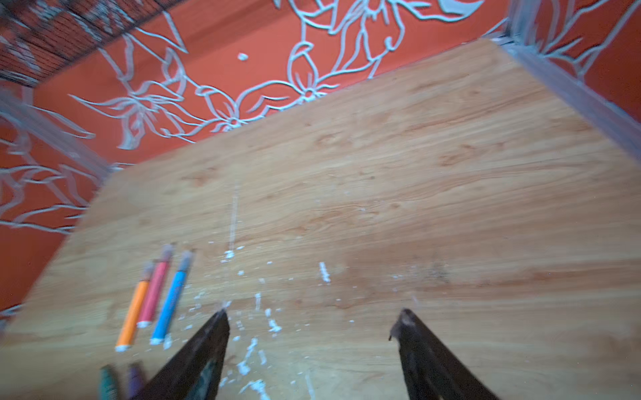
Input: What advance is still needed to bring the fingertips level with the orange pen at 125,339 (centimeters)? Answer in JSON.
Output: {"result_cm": 15.7}
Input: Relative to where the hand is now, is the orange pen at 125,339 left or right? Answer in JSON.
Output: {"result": "left"}
